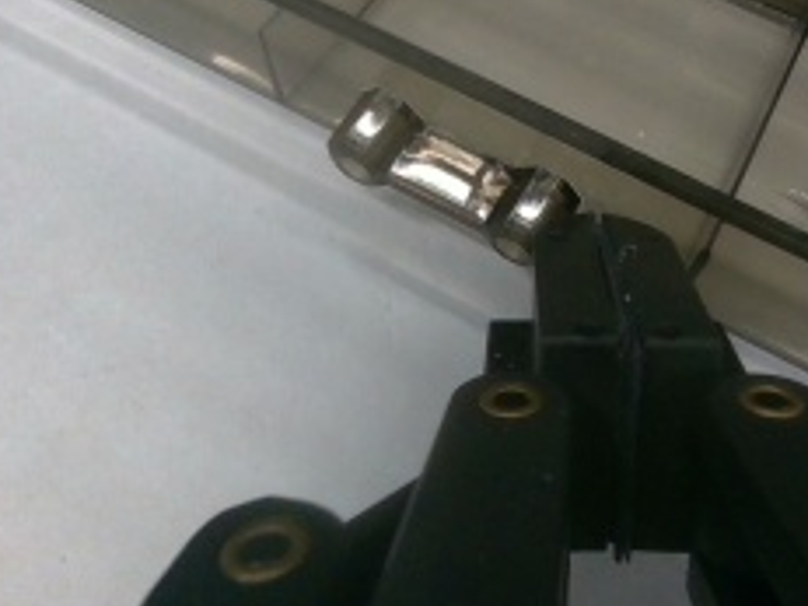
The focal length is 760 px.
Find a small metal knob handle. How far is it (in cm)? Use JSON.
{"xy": [508, 201], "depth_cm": 9.3}
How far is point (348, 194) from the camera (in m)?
0.122
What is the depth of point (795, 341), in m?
0.094
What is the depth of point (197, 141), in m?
0.124
